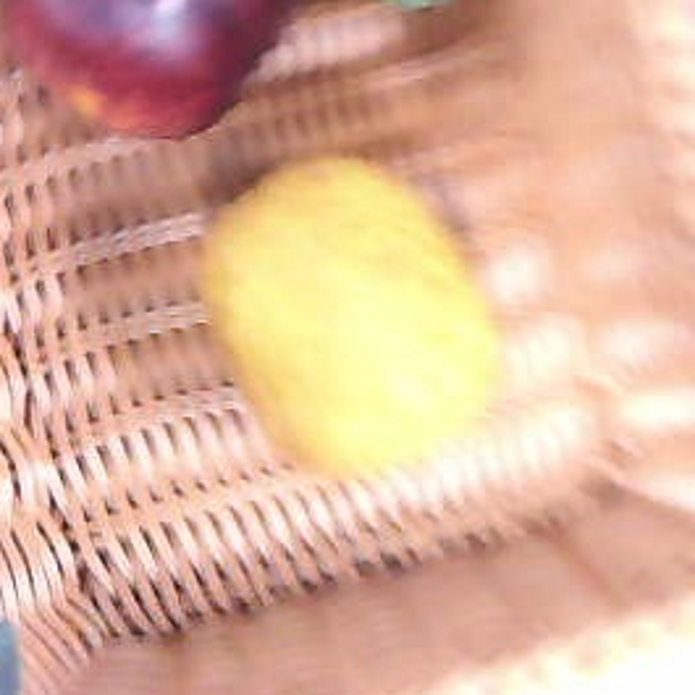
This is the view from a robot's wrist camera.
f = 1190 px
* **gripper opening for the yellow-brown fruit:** 5.2 centimetres
